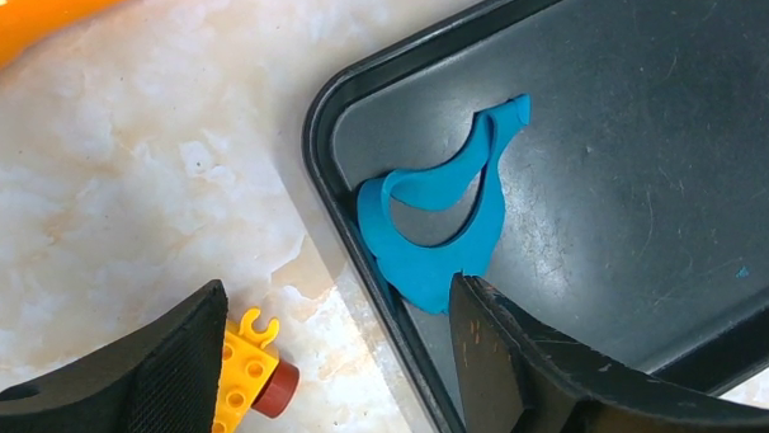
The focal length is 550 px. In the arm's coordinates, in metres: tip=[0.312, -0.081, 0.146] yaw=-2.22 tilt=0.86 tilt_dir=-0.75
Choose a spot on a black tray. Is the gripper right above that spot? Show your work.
Black tray: pixel (687, 250)
Spot straight below the gripper: (315, 252)
Offset right in the image ≈ 0.211 m
Offset up in the image ≈ 0.000 m
Image right, in the arm's axes = (cos(yaw), sin(yaw)) = (cos(-2.22), sin(-2.22)) = (-0.605, -0.797)
Image up, in the arm's axes = (-sin(yaw), cos(yaw)) = (0.797, -0.605)
Move = offset right × image right + offset up × image up = 0.211 × (-0.605, -0.797) + 0.000 × (0.797, -0.605) = (-0.128, -0.168) m
New position = tip + move = (0.312, -0.081) + (-0.128, -0.168) = (0.184, -0.249) m
Distance to move = √((-0.128)² + (-0.168)²) = 0.211 m
Lined up (within 0.02 m)? 0.211 ≥ 0.02, so no
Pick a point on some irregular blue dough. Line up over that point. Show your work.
Irregular blue dough: pixel (418, 267)
Spot straight below the gripper: (315, 252)
Offset right in the image ≈ 0.052 m
Offset up in the image ≈ -0.008 m
Image right, in the arm's axes = (cos(yaw), sin(yaw)) = (cos(-2.22), sin(-2.22)) = (-0.605, -0.797)
Image up, in the arm's axes = (-sin(yaw), cos(yaw)) = (0.797, -0.605)
Move = offset right × image right + offset up × image up = 0.052 × (-0.605, -0.797) + (-0.008) × (0.797, -0.605) = (-0.038, -0.037) m
New position = tip + move = (0.312, -0.081) + (-0.038, -0.037) = (0.274, -0.118) m
Distance to move = √((-0.038)² + (-0.037)²) = 0.053 m
Lined up before moving (within 0.02 m)? 0.053 ≥ 0.02, so no
